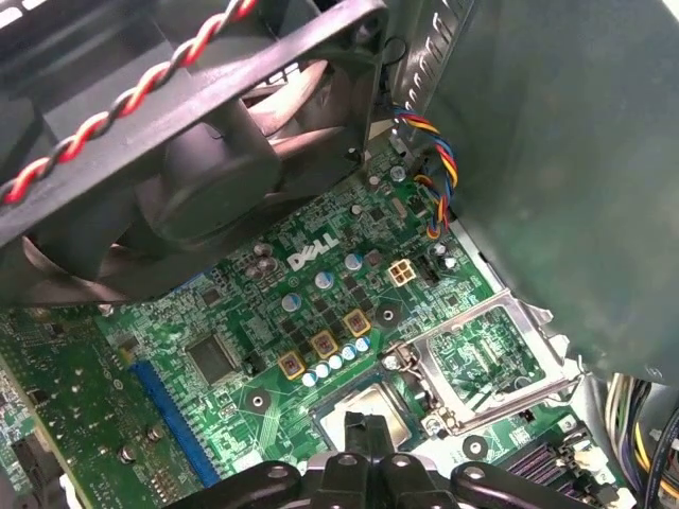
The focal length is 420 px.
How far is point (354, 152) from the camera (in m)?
0.15
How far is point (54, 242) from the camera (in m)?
0.10
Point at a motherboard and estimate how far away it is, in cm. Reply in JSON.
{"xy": [329, 317], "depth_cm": 20.6}
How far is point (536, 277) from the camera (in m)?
0.17
